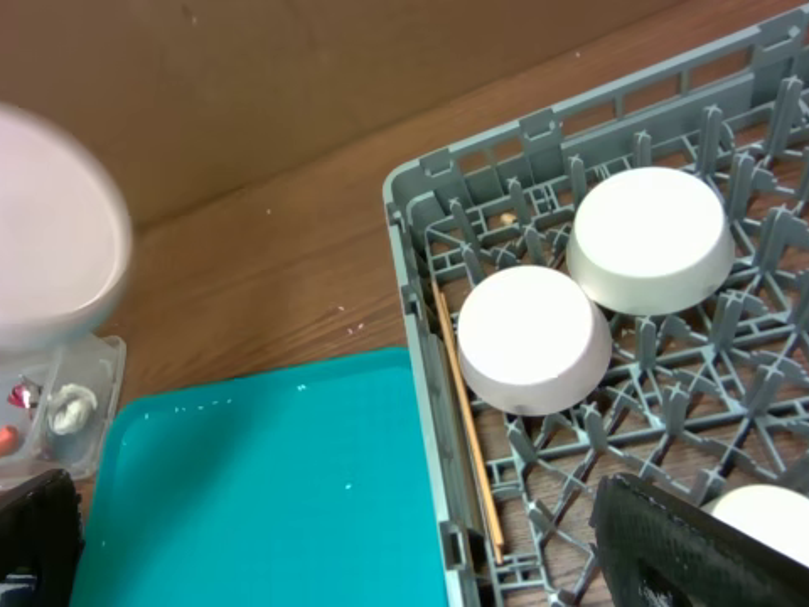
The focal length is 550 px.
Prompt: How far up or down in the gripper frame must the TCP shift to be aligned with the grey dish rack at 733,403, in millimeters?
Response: 156 mm down.

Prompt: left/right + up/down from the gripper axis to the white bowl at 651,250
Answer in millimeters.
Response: 223 mm right and 57 mm down.

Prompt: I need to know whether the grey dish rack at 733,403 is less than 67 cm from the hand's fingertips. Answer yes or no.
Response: Yes.

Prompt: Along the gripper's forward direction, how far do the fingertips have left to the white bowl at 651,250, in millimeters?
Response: 300 mm.

